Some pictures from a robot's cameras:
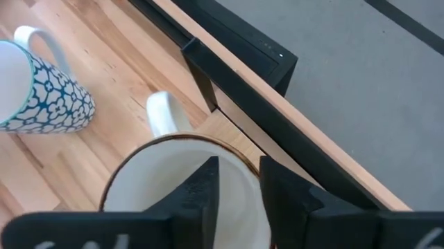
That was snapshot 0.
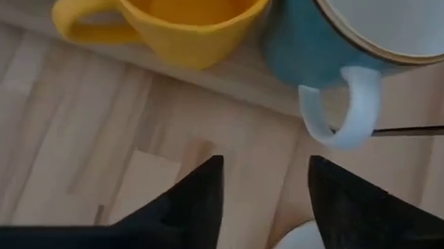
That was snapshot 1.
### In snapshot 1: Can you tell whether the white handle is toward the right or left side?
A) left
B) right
B)

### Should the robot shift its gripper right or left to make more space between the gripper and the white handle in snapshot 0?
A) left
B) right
B)

